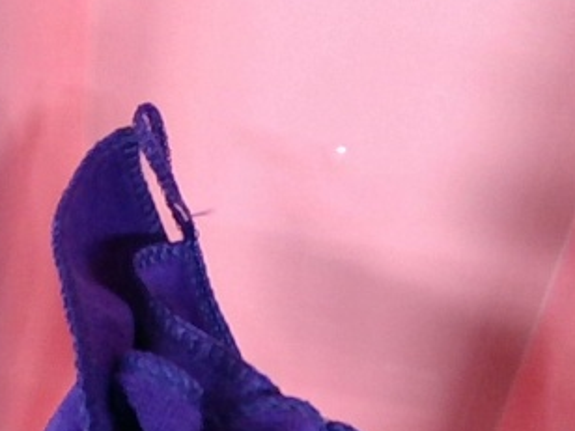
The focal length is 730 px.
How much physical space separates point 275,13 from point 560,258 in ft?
0.548

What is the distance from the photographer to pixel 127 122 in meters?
0.317

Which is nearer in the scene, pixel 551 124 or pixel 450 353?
pixel 551 124

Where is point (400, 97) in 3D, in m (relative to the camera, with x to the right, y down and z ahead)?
(0.046, -0.048, 0.314)

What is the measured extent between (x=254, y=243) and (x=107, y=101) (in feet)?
0.299

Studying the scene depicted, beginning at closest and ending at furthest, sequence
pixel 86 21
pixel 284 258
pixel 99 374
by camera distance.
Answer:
pixel 99 374, pixel 86 21, pixel 284 258

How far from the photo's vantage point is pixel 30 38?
24.5cm

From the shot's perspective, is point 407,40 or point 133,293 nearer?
point 133,293

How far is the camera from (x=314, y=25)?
304 mm

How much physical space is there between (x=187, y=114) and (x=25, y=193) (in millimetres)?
84

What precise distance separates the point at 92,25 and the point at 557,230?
0.722ft

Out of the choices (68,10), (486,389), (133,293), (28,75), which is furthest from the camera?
(486,389)

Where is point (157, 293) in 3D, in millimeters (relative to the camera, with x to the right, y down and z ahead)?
(-33, 20, 180)

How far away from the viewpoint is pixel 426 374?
360mm

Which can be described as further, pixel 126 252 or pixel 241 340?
pixel 241 340

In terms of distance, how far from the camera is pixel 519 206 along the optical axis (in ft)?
1.085

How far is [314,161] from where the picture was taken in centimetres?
32.3

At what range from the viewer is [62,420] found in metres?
0.145

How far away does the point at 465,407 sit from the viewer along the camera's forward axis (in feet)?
1.202

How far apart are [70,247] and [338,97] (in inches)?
6.81

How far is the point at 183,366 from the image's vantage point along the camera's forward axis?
0.169 meters

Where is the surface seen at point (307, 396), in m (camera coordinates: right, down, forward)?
(0.010, 0.092, 0.364)

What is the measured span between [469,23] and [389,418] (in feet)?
0.630
